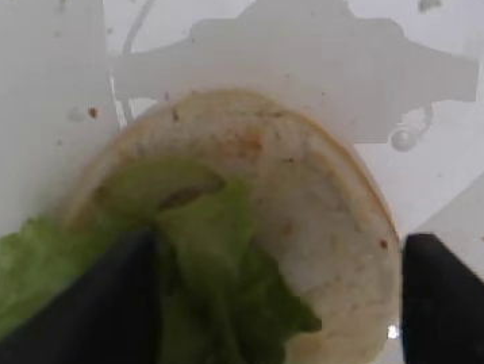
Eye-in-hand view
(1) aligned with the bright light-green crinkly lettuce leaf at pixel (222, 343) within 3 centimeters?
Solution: yes
